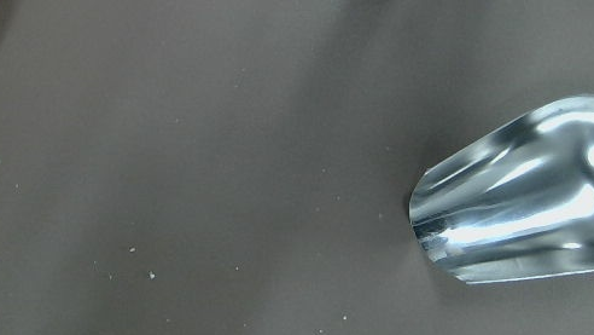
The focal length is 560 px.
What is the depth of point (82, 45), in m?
0.369
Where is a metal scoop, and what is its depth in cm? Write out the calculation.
Position in the image: (536, 201)
Edges: (519, 117), (537, 277)
Size in the image = √((537 - 519)² + (277 - 117)²) = 161 px
Physical size ≈ 9.3 cm
Depth = focal length × physical size / size in the image = 560 × 9.3 / 161 = 32.3 cm
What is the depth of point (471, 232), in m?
0.335
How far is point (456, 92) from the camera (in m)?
0.368
